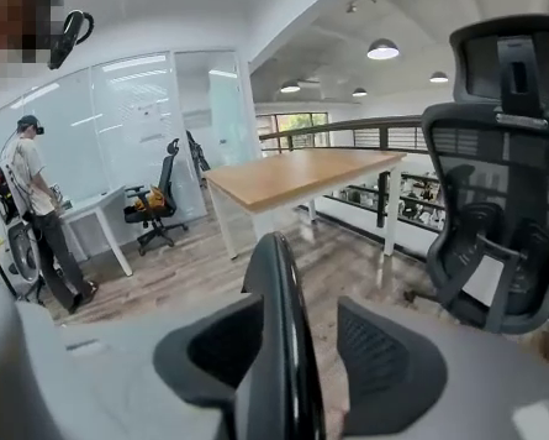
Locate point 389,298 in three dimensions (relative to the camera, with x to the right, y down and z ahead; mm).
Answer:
(658, 478, 928)

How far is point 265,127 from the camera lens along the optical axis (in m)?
5.284

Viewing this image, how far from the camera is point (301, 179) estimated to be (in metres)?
0.682

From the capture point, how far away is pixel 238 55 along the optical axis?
2.204 metres

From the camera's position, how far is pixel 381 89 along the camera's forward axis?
14.556ft

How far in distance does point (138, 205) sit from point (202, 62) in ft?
7.585

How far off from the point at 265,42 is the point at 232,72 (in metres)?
0.787

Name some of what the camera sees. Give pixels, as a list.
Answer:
- mesh office chair [523, 174]
- backrest [280, 382]
- wooden table [301, 174]
- standing person [36, 209]

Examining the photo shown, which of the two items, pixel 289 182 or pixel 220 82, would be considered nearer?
pixel 289 182

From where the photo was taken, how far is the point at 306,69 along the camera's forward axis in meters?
4.382

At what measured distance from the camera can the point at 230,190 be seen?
699 millimetres

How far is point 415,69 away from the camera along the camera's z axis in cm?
332.1

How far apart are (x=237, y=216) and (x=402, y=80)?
5989mm

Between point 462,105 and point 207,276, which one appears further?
point 207,276

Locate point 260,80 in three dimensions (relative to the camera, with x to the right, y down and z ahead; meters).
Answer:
(-0.474, -3.744, 4.285)

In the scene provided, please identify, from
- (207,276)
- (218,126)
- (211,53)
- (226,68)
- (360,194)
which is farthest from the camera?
(218,126)

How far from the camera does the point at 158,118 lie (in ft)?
6.809

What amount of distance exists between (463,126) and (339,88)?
20.288 ft
